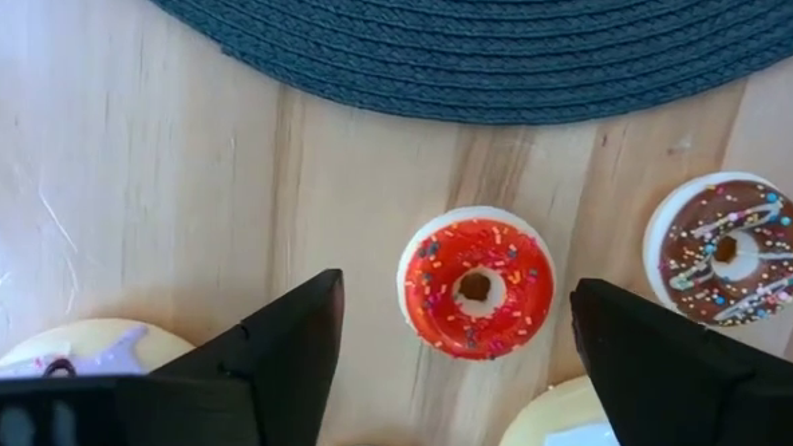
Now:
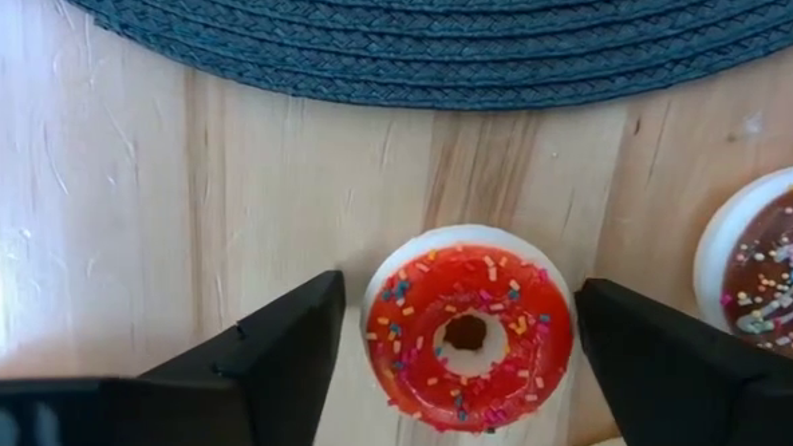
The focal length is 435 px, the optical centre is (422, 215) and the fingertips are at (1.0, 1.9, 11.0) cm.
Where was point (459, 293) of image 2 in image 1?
[474, 252]
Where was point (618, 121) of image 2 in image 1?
[590, 136]
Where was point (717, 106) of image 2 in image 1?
[660, 128]
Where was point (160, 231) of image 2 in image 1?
[247, 205]
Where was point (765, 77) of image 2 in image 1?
[694, 109]
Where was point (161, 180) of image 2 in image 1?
[253, 167]
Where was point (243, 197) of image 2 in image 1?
[313, 182]
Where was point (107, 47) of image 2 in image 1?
[225, 67]
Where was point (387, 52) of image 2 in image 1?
[428, 80]
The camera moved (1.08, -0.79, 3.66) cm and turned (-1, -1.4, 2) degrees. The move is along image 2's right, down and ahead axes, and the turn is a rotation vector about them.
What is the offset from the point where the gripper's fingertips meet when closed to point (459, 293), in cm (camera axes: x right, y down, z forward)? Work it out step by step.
Match in image 1: (474, 252)
Lens distortion: small
Without the rotation = (474, 252) rotated by (1, 1.4, -2) degrees = (486, 242)
Disparity in y = 242 - 293 = -51 px
Pixels from centre = 242 - 215 = 27 px
Depth = (focal length * move down - pixels from centre * move ahead) / disparity = (435 * (-0.79) - 27 * 3.66) / (-51) = (-343.65 - 98.82) / (-51) = -442.47 / (-51) = 8.7 cm
Right of the camera = (x - centre x) * depth / focal length = (459 - 422) * 8.7 / 435 = 0.7 cm
Down from the camera = (y - centre y) * depth / focal length = (293 - 215) * 8.7 / 435 = 1.6 cm
From the fingertips = (right, down, depth) - fingertips = (0.7, 1.6, 8.7) - (1.0, 1.9, 11.0) = (-0.3, -0.3, -2.3) cm
Would the fingertips close on that exact spot? maybe
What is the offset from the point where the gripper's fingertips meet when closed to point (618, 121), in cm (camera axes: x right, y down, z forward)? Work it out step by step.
Match in image 1: (590, 136)
Lens distortion: small
Without the rotation = (590, 136) rotated by (1, 1.4, -2) degrees = (600, 121)
Disparity in x = 600 - 618 = -18 px
Pixels from centre = 600 - 422 = 178 px
Depth = (focal length * move right - pixels from centre * move ahead) / disparity = (435 * 1.08 - 178 * 3.66) / (-18) = (469.8 - 651.48) / (-18) = -181.68 / (-18) = 10.1 cm
Right of the camera = (x - centre x) * depth / focal length = (618 - 422) * 10.1 / 435 = 4.6 cm
Down from the camera = (y - centre y) * depth / focal length = (121 - 215) * 10.1 / 435 = -2.2 cm
From the fingertips = (right, down, depth) - fingertips = (4.6, -2.2, 10.1) - (1.0, 1.9, 11.0) = (3.6, -4.1, -0.9) cm
Would the fingertips close on that exact spot? no
